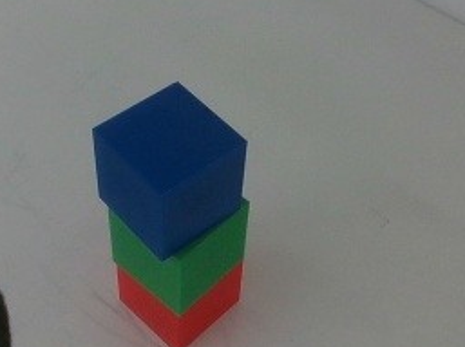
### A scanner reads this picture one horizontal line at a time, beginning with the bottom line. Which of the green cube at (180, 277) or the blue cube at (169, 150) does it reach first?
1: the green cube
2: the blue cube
1

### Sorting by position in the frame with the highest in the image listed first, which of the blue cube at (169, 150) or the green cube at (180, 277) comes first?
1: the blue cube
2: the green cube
1

